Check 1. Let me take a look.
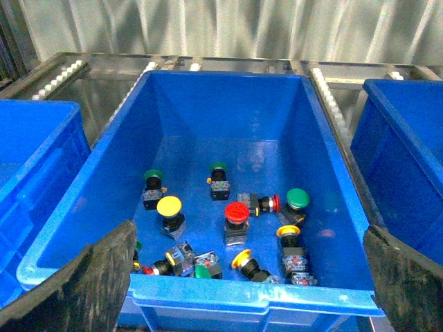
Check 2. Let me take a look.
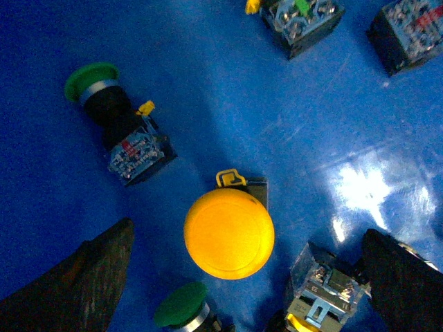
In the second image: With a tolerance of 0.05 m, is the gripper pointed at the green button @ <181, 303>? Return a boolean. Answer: False
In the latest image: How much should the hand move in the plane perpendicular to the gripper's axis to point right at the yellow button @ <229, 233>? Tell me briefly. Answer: Move 0.006 m left and 0.006 m down.
